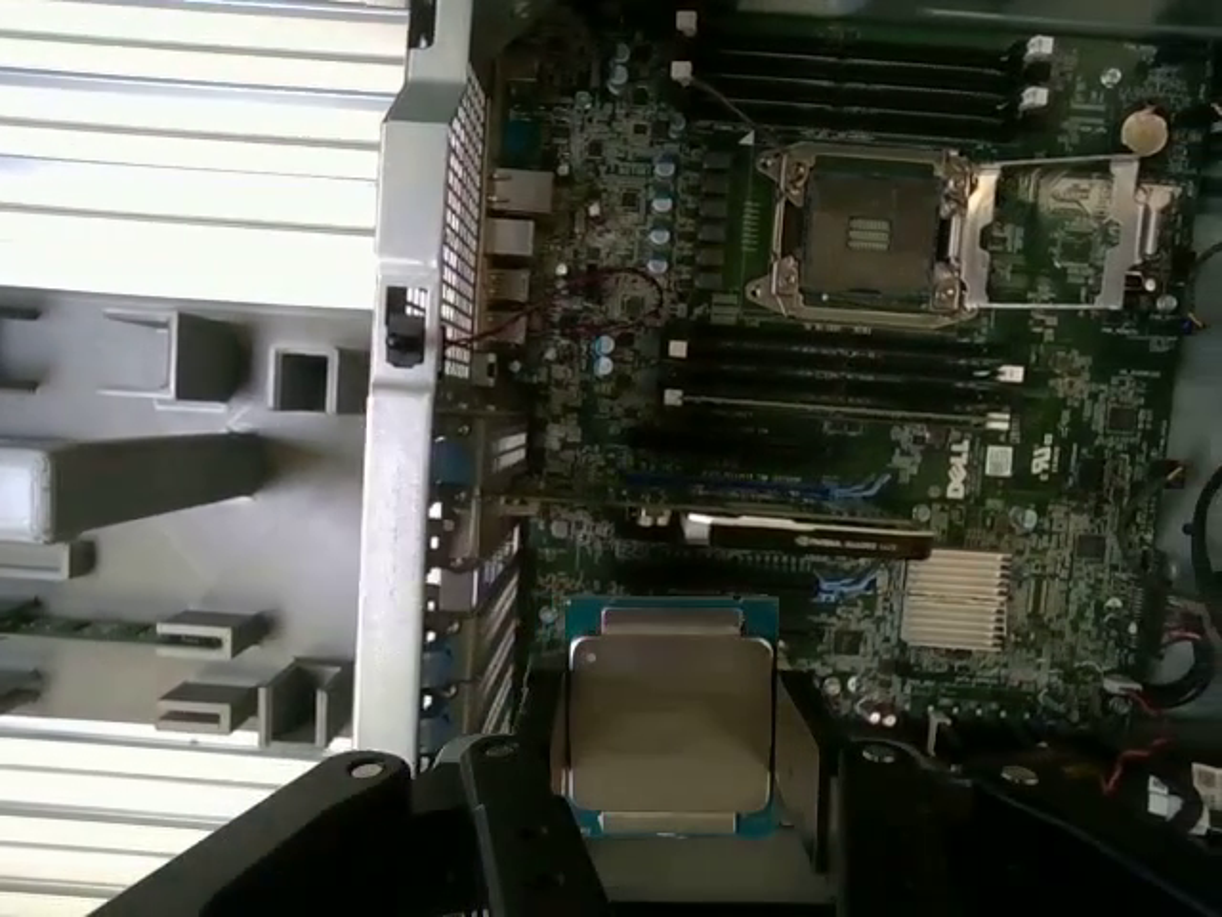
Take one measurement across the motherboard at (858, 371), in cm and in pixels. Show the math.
Physical size ≈ 30.4 cm
Edges: (491, 345), (1171, 394)
Apparent size = √((1171 - 491)² + (394 - 345)²) = 682 px
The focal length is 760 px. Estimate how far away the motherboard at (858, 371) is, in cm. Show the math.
Depth = focal length × physical size / apparent size = 760 × 30.4 / 682 = 33.9 cm
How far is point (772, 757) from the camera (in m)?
0.159
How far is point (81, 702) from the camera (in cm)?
36.9
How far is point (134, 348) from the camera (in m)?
0.355
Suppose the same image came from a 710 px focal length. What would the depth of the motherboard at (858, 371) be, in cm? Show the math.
Depth = focal length × physical size / apparent size = 710 × 30.4 / 682 = 31.6 cm
